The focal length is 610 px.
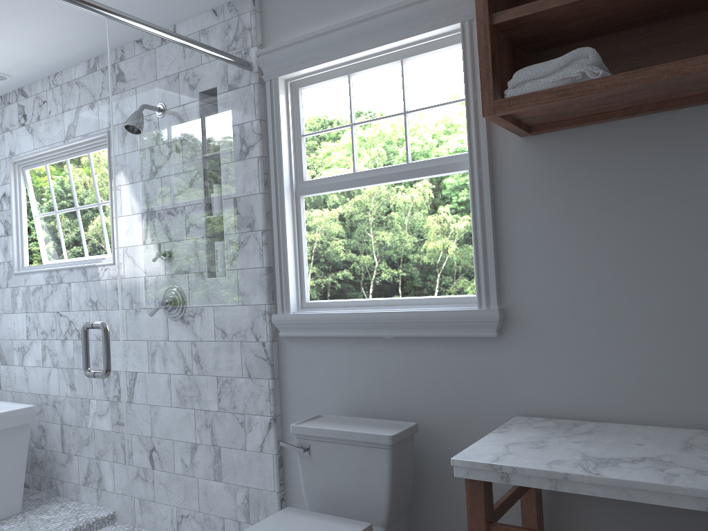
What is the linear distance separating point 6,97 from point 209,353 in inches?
136

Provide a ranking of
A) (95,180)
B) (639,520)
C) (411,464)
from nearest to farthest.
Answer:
1. (639,520)
2. (411,464)
3. (95,180)

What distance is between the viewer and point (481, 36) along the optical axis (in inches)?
70.3

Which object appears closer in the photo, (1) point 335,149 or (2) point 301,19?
(2) point 301,19

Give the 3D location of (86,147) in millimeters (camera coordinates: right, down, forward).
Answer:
(-2556, -1128, 5865)

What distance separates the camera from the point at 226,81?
21.3 feet

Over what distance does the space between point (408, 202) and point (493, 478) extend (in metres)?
13.6

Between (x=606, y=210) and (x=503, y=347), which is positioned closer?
(x=606, y=210)

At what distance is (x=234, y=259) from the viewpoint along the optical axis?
18.4ft

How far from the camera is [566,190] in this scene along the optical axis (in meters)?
2.00

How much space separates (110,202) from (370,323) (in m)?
3.99

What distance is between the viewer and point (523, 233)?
82.1 inches

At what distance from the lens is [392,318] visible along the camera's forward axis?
7.58 feet

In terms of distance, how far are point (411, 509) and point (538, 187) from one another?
129 cm

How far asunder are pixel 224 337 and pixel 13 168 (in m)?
2.70

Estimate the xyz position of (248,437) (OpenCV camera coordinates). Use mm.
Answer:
(-857, 1396, 4984)

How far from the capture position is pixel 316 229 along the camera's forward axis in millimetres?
15257

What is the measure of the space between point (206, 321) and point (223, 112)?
2.34 metres

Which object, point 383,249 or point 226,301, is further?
point 383,249

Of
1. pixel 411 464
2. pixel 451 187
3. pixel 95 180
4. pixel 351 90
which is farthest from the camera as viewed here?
pixel 451 187

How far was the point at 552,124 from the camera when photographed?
200 centimetres

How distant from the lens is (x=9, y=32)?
5601 mm

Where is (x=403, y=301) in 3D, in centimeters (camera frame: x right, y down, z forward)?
(19, 14, 238)
